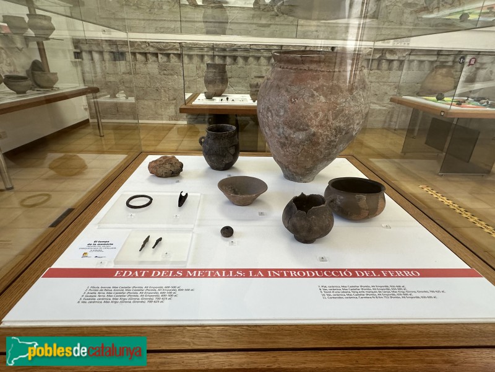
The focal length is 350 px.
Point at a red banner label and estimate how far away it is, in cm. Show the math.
Location: (262, 273)
Endpoints: (46, 273), (479, 273)
Size in the image = 479 − 46 = 433 px
True size ≈ 99.7 cm
Depth = focal length × true size ÷ size in the image = 350 × 99.7 ÷ 433 = 80.6 cm
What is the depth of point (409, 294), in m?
0.770
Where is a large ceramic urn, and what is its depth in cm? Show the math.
Location: (312, 108)
Endpoints: (287, 178), (331, 51)
Size in the image = √((331 − 287)² + (178 − 51)²) = 134 px
True size ≈ 40.0 cm
Depth = focal length × true size ÷ size in the image = 350 × 40.0 ÷ 134 = 104.5 cm
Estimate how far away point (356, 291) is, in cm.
77.1
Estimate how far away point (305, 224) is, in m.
0.866
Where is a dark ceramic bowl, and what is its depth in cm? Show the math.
Location: (355, 198)
Endpoints: (325, 193), (384, 201)
Size in the image = √((384 − 325)² + (201 − 193)²) = 60 px
True size ≈ 16.9 cm
Depth = focal length × true size ÷ size in the image = 350 × 16.9 ÷ 60 = 98.6 cm
